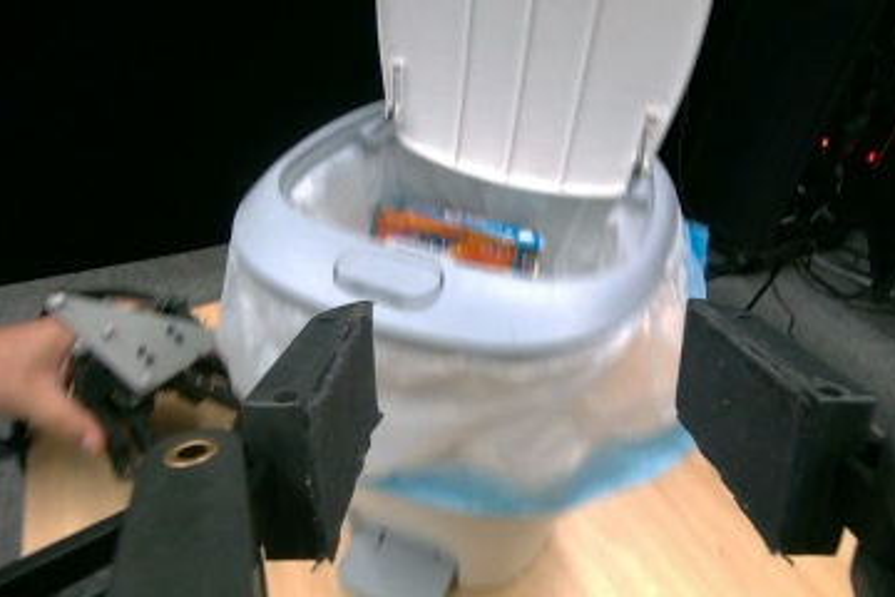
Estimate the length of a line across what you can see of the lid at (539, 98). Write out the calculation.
True size ≈ 16.2 cm
Edges: (386, 98), (679, 98)
Apparent size = 679 − 386 = 293 px
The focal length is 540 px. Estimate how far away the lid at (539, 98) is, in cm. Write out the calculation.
Distance = focal length × true size ÷ apparent size = 540 × 16.2 ÷ 293 = 29.9 cm
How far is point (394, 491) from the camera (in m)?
0.246
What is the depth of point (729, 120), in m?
1.593
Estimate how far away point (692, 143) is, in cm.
170.8
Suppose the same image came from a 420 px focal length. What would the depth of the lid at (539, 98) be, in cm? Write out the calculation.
Distance = focal length × true size ÷ apparent size = 420 × 16.2 ÷ 293 = 23.2 cm
